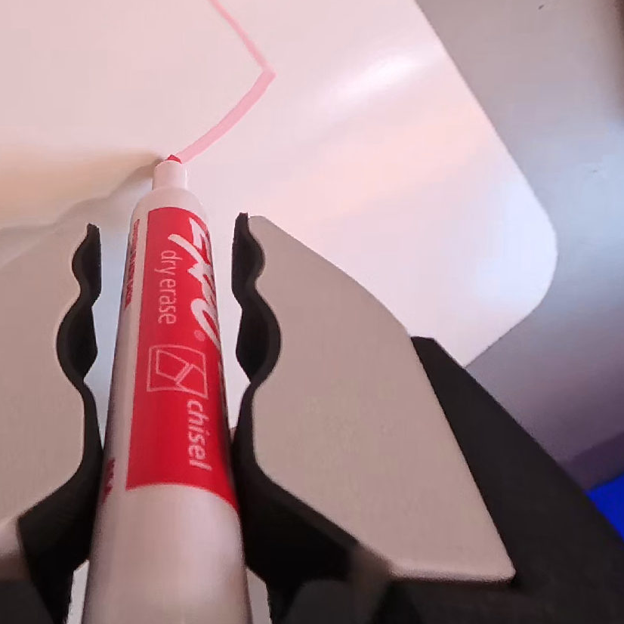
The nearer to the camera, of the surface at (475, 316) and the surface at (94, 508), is the surface at (94, 508).
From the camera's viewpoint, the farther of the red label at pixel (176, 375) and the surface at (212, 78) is the surface at (212, 78).
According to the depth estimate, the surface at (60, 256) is 0.104m from the camera.
